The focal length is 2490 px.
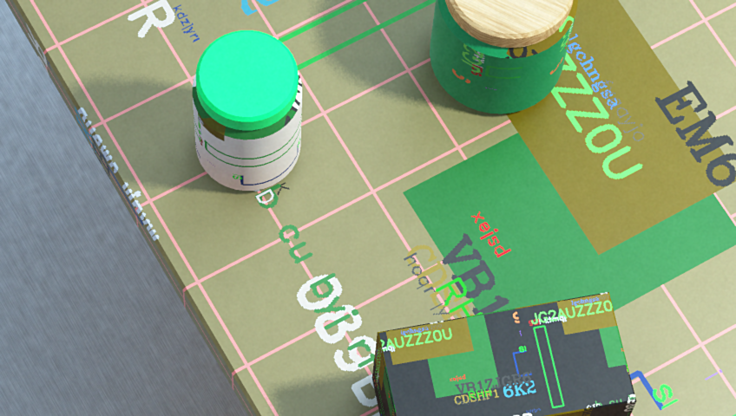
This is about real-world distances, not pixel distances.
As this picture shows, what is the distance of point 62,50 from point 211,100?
15.4cm

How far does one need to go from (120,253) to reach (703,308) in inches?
31.57

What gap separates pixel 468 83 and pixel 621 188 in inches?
4.31

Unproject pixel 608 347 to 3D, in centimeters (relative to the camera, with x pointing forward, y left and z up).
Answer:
(132.7, -12.9, -7.5)

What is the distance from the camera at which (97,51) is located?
1.470m

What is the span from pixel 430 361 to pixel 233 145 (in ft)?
0.549

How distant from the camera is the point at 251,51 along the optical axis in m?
1.366

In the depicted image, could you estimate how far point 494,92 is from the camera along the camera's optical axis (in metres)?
1.430

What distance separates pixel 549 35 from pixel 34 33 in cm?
31.2

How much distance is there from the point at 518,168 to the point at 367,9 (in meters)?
0.135

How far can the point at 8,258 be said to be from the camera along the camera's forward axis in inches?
82.96

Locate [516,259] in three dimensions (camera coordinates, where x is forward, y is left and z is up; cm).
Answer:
(142.7, -8.5, -3.0)

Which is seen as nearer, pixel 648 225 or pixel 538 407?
pixel 538 407

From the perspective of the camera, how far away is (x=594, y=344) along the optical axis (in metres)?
1.328

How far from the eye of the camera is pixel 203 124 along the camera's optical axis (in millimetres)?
1375

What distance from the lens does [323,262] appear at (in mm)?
1422

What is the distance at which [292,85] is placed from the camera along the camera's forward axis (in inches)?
53.49

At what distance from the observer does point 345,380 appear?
1.394 metres

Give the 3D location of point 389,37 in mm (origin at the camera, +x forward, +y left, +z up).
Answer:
(1480, -13, 101)

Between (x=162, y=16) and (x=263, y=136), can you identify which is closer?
(x=263, y=136)
